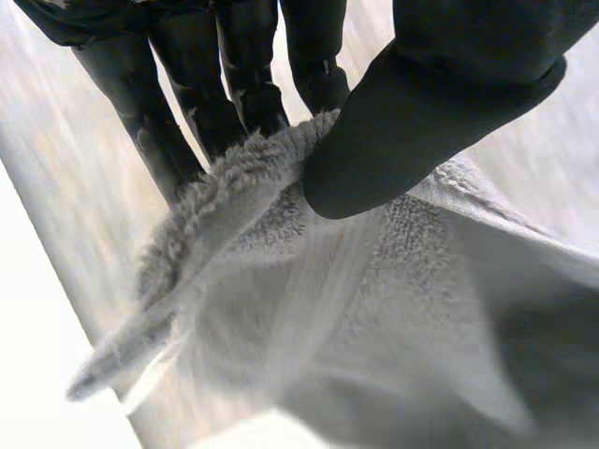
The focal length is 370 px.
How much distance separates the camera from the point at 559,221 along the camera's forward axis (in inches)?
24.79

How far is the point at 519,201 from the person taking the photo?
625mm

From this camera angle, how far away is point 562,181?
62.1cm

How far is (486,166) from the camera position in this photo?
24.41 inches

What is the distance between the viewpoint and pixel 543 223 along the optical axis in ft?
2.063
